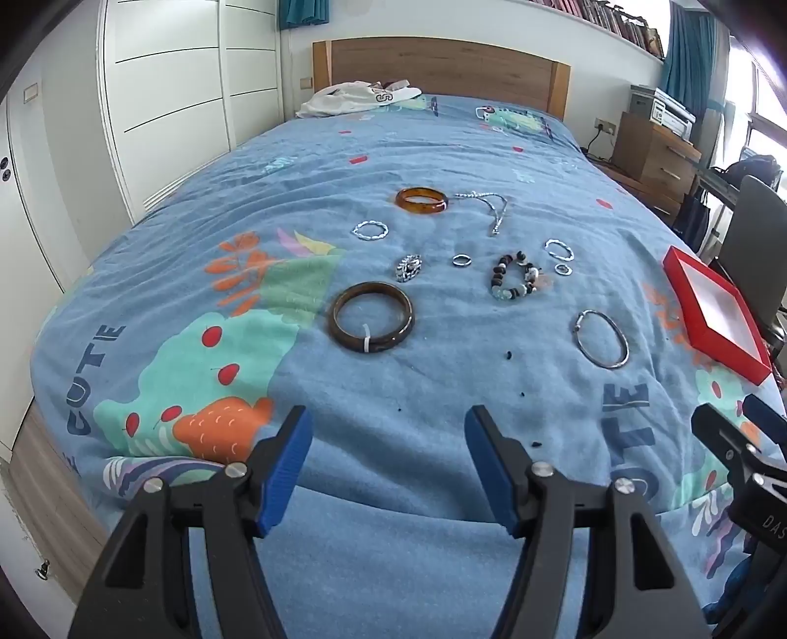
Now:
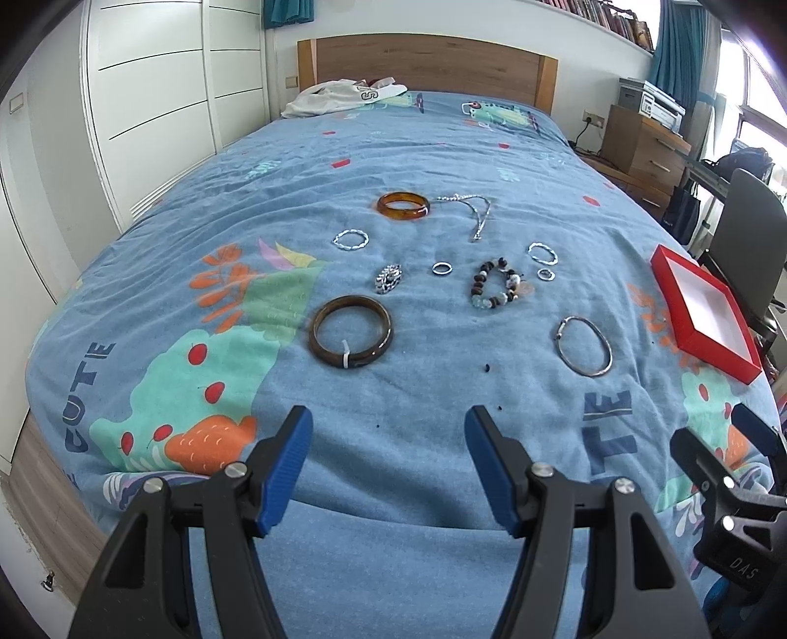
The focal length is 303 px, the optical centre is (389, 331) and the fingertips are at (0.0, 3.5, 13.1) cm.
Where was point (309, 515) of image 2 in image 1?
[327, 508]
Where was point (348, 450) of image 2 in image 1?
[369, 433]
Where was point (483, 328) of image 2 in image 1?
[504, 318]
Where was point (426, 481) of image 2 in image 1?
[450, 466]
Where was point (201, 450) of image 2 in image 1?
[212, 431]
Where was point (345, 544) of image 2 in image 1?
[365, 540]
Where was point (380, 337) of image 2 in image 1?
[401, 323]
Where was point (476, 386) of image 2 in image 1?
[498, 373]
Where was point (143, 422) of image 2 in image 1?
[151, 404]
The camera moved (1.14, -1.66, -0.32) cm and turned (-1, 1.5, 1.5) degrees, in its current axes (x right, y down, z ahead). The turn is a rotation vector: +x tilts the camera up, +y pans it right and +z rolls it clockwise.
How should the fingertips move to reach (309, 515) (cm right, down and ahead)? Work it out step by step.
Match in image 1: (327, 508)
Lens distortion: too large to triangulate
Estimated depth ≈ 15.7 cm
Right of the camera ≈ -4.9 cm
Down from the camera ≈ 11.4 cm
Offset = (right, down, depth) - fingertips = (-4.9, 11.4, 15.7) - (0.0, 3.5, 13.1) = (-4.9, 7.9, 2.6) cm
Would closing now pinch that exact spot? no
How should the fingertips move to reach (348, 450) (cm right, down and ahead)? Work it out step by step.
Match in image 1: (369, 433)
Lens distortion: too large to triangulate
Estimated depth ≈ 18.9 cm
Right of the camera ≈ -2.7 cm
Down from the camera ≈ 7.9 cm
Offset = (right, down, depth) - fingertips = (-2.7, 7.9, 18.9) - (0.0, 3.5, 13.1) = (-2.7, 4.4, 5.8) cm
Would closing now pinch that exact spot? no
